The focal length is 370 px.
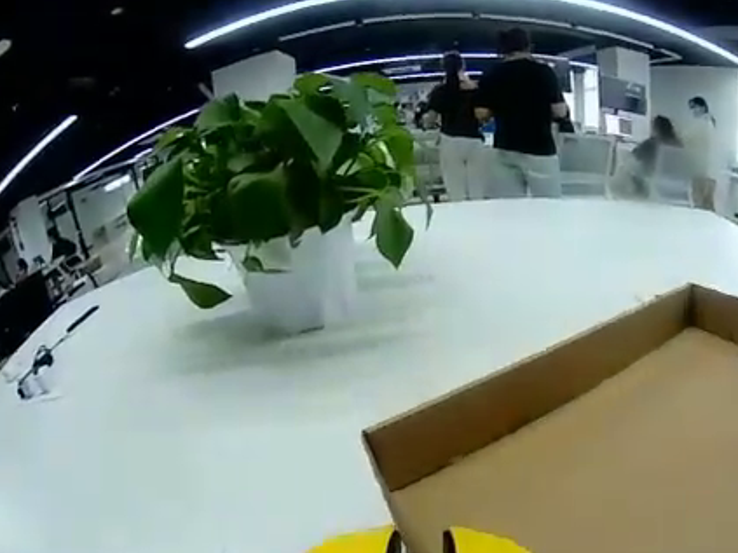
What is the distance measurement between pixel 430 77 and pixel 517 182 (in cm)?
422.9

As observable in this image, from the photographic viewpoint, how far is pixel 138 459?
0.944ft

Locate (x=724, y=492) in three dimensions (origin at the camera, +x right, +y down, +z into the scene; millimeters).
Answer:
(172, 94, 90)

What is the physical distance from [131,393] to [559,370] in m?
0.488

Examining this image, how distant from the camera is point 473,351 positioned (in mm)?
350

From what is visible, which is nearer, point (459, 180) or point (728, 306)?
point (728, 306)

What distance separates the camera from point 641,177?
228.1cm

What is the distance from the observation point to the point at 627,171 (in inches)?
96.87

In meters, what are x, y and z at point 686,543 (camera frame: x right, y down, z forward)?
(0.135, 0.107, 0.080)

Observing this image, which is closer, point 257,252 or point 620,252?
point 257,252

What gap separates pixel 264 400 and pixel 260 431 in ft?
0.145

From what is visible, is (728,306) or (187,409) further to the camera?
(187,409)

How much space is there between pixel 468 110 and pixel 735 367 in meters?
2.610

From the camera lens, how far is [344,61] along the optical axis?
16.962 ft

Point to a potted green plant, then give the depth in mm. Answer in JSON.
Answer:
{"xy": [285, 184], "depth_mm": 316}

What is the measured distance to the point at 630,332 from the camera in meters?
0.198

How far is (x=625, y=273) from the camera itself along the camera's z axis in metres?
0.459

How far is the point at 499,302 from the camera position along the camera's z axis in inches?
16.91
